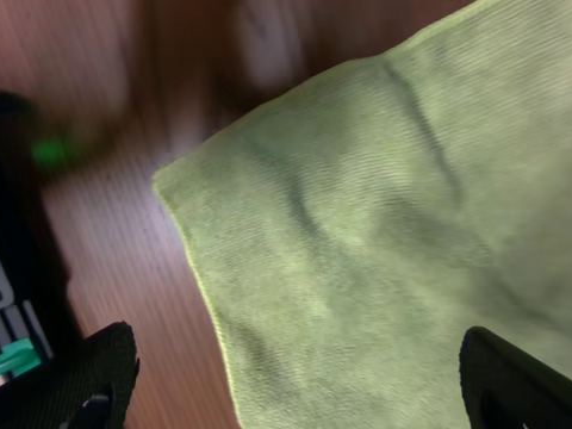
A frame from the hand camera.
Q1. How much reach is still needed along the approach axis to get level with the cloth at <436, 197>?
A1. Approx. 3.8 inches

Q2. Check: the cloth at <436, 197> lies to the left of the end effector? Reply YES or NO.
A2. NO

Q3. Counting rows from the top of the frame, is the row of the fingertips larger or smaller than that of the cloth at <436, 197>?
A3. Larger

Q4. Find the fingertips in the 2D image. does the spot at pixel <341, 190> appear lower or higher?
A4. Higher

